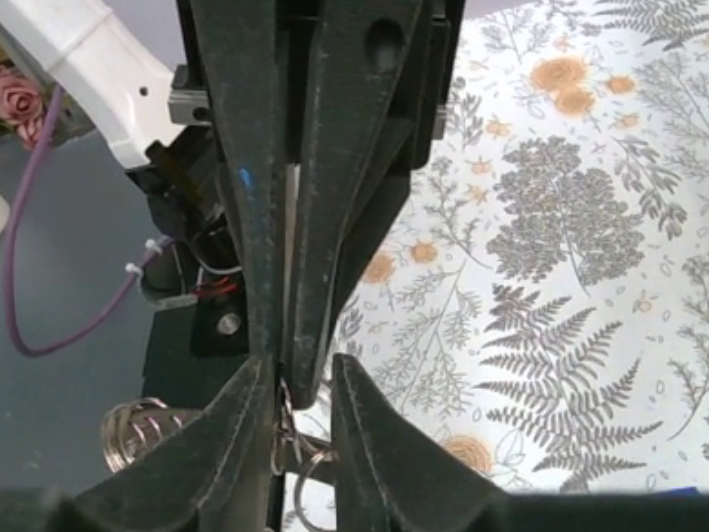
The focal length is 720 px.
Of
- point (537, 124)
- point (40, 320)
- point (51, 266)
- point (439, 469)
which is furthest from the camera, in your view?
point (51, 266)

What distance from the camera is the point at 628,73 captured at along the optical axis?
1.994 ft

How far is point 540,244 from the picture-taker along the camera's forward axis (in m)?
0.527

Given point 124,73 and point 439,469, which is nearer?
point 439,469

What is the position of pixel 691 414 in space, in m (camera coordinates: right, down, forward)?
(0.193, 0.086, 0.420)

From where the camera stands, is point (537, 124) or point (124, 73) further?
point (537, 124)

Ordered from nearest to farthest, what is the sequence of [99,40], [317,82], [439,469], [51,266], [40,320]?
[439,469]
[317,82]
[99,40]
[40,320]
[51,266]

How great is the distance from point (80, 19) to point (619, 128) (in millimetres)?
405

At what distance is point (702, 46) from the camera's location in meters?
0.601

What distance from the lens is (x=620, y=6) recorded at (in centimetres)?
66.4

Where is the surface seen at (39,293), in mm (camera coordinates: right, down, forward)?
(-307, 26, 674)

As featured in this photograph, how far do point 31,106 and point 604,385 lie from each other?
681 millimetres

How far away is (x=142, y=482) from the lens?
0.080m

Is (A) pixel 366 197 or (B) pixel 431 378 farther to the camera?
(B) pixel 431 378

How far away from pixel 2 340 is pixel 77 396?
131 millimetres

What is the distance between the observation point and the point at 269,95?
0.481 feet

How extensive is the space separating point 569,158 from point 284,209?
1.509 ft

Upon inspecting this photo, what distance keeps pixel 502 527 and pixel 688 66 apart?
641 millimetres

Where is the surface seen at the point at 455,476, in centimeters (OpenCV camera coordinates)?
(1.2, 2.5, 8.4)

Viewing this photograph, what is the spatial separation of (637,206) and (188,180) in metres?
0.318

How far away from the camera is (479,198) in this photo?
0.572 meters

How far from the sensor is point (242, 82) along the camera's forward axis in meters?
0.147

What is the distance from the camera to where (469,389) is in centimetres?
47.1
